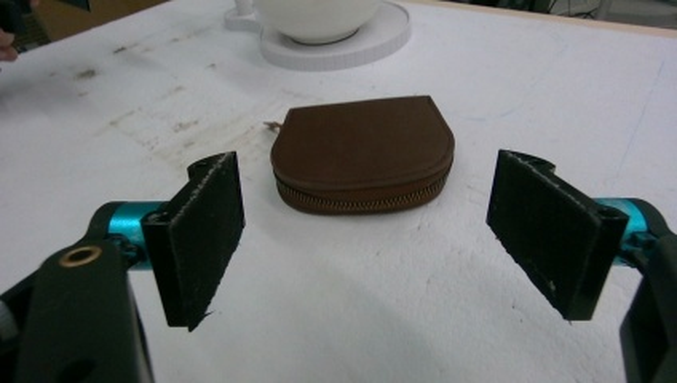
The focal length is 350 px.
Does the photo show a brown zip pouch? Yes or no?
yes
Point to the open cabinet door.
I don't see the open cabinet door anywhere in the frame.
